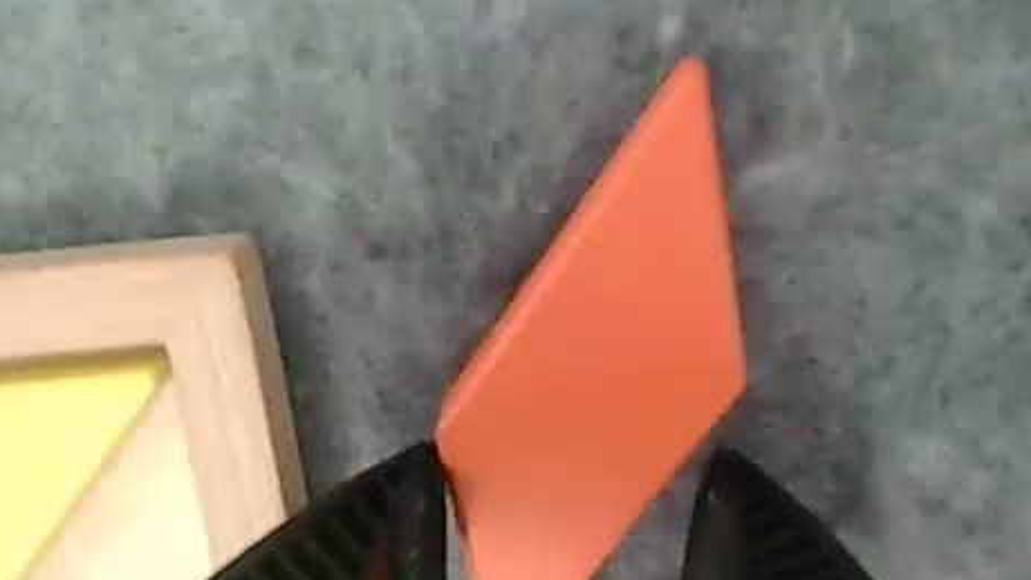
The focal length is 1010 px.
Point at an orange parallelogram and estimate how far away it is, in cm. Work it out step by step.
Location: (610, 357)
Edges: (509, 306), (702, 440)
Size in the image = sqrt((702 - 509)^2 + (440 - 306)^2) = 235 px
Real size: about 2.5 cm
Depth = focal length * real size / size in the image = 1010 * 2.5 / 235 = 10.7 cm
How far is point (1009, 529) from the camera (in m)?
0.119
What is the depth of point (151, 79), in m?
0.109
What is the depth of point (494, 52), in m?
0.106
